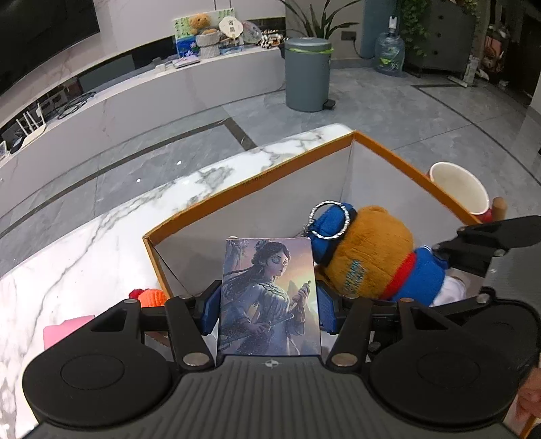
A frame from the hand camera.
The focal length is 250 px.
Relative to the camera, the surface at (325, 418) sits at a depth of 40 mm.
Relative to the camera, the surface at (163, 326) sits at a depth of 87 mm.
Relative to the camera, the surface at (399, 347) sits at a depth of 60 mm.
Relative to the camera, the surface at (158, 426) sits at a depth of 35 mm.
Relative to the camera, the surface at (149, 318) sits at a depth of 86 mm.
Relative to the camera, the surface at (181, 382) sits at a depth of 51 mm.
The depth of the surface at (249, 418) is 41 mm.
